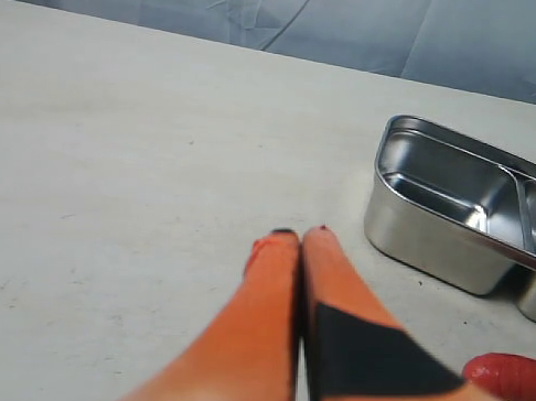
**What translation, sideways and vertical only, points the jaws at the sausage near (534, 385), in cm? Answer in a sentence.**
Centering the claw on the sausage near (534, 385) means moving it 13.7 cm right and 17.9 cm down.

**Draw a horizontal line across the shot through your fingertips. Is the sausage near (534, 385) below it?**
Yes.

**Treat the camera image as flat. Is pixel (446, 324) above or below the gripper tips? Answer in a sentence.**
In the camera image, pixel (446, 324) is below the gripper tips.

